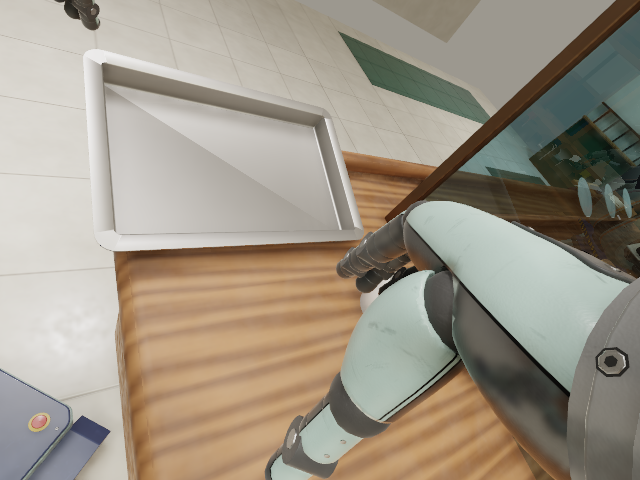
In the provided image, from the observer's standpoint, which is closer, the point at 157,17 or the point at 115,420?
the point at 115,420

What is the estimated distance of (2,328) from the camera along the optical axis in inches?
44.81

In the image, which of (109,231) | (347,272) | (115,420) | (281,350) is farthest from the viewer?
(115,420)

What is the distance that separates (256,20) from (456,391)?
406.3 centimetres

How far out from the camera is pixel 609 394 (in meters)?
0.042

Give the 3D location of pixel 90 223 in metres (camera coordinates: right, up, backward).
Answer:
(-1.040, 0.075, -1.485)

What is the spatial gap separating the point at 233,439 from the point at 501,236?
1.575 feet

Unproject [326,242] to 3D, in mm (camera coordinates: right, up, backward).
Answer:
(15, -6, -747)

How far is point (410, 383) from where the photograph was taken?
0.288 ft

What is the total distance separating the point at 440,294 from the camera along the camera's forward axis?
84mm

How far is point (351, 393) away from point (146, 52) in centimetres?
291.6

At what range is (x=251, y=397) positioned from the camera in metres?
0.484

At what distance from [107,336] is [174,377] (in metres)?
1.060

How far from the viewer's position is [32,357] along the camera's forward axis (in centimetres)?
113.6

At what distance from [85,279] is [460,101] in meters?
6.487

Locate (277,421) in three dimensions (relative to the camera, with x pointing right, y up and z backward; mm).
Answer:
(-63, -268, -484)

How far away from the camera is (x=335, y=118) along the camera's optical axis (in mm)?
3230

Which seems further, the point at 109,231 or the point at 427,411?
the point at 427,411

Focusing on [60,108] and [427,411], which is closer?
[427,411]

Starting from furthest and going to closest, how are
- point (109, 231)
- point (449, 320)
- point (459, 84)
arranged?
point (459, 84)
point (109, 231)
point (449, 320)

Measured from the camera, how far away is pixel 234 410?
18.25 inches

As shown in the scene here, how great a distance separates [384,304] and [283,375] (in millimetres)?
484

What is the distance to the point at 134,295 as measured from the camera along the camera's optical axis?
0.483 metres
